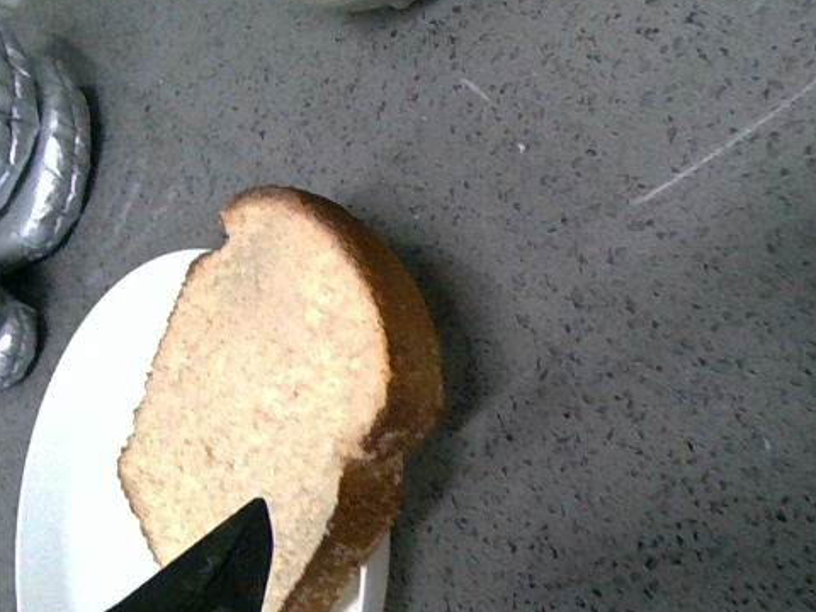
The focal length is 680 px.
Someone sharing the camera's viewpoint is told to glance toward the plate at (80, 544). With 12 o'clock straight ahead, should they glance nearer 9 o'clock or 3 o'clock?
9 o'clock

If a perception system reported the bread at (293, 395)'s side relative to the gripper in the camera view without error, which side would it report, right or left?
left

